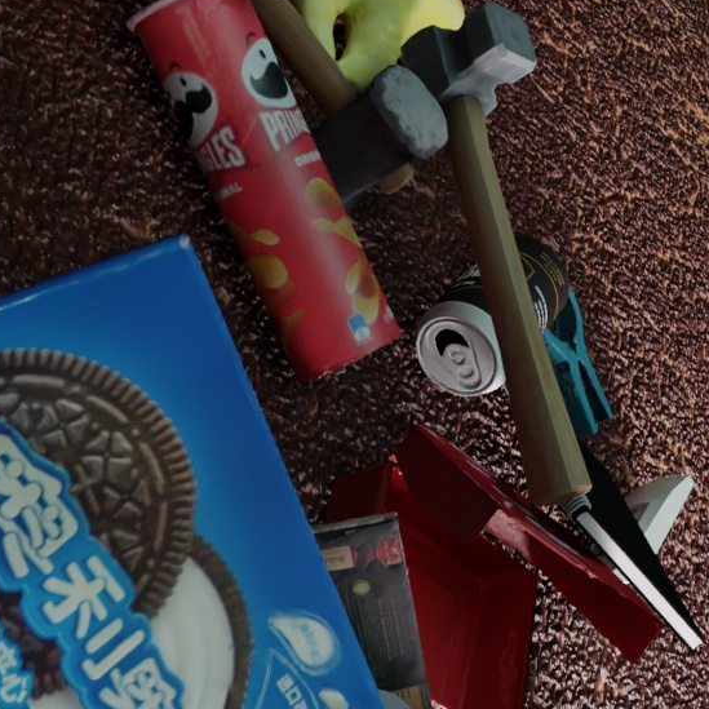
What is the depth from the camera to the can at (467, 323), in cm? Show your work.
Opposite edges: (546, 243), (436, 386)
Actual span parallel to the image plane: about 12.8 cm
Span in pixels = sqrt((546 - 436)^2 + (386 - 243)^2) = 180 px
Focal length: about 1190 px
Distance = focal length * actual span / span in pixels = 1190 * 12.8 / 180 = 84.6 cm
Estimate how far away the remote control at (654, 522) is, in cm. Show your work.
Opposite edges: (681, 475), (621, 580)
Actual span parallel to the image plane: about 9.5 cm
Span in pixels = sqrt((681 - 621)^2 + (580 - 475)^2) = 121 px
Distance = focal length * actual span / span in pixels = 1190 * 9.5 / 121 = 93.4 cm
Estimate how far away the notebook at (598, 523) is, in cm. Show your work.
Opposite edges: (509, 376), (697, 648)
Actual span parallel to the image plane: about 23.0 cm
Span in pixels = sqrt((697 - 509)^2 + (648 - 376)^2) = 331 px
Distance = focal length * actual span / span in pixels = 1190 * 23.0 / 331 = 82.7 cm
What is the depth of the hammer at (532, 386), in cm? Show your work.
Opposite edges: (434, 24), (577, 502)
Actual span parallel to the image plane: about 31.7 cm
Span in pixels = sqrt((577 - 434)^2 + (502 - 24)^2) = 499 px
Distance = focal length * actual span / span in pixels = 1190 * 31.7 / 499 = 75.6 cm
